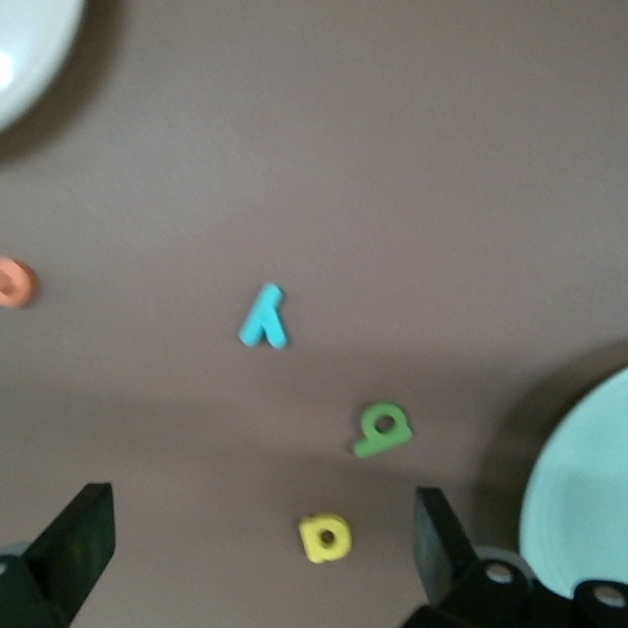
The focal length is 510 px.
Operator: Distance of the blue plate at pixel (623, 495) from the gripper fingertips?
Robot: About 8.4 inches.
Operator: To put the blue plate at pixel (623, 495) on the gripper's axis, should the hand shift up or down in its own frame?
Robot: Down.
